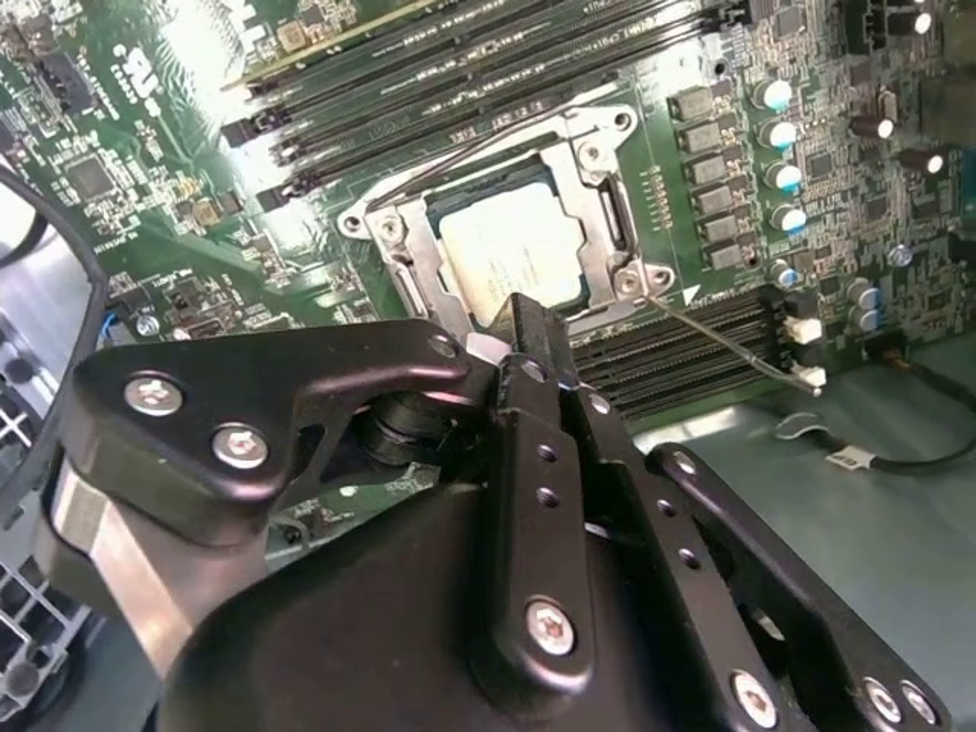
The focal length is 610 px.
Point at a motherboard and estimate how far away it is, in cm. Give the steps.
Location: (266, 163)
Opposite edges: (73, 215), (964, 215)
Span in the image = 964 - 73 = 891 px
Physical span ≈ 30.8 cm
Distance from the camera = focal length · physical span / span in the image = 610 · 30.8 / 891 = 21.1 cm
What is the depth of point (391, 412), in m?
0.11
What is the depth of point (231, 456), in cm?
6.8
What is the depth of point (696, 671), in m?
0.07
